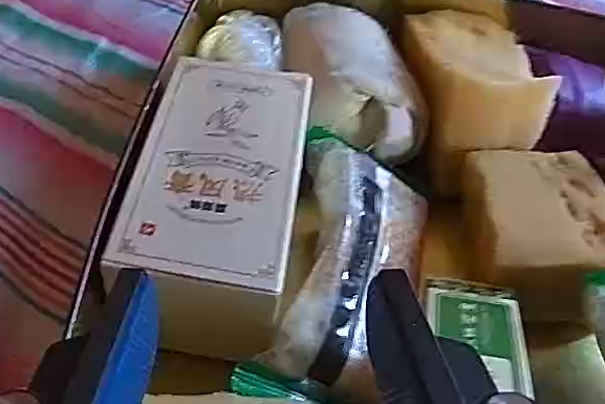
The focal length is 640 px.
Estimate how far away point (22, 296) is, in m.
0.216
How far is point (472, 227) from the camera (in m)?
0.222
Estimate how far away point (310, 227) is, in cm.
20.8
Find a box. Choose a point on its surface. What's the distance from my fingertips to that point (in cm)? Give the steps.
Where the fingertips would meet: pixel (259, 279), depth ≈ 13.1 cm
Box: pixel (213, 188), depth ≈ 19.4 cm
Ahead = object depth - fingertip depth = 19.4 - 13.1 = 6.3 cm
Right of the fingertips ≈ -1.4 cm
Down from the fingertips ≈ -1.1 cm
Distance = sqrt(ahead^2 + right^2 + down^2) = sqrt(6.3^2 + (-1.4)^2 + (-1.1)^2) = 6.5 cm
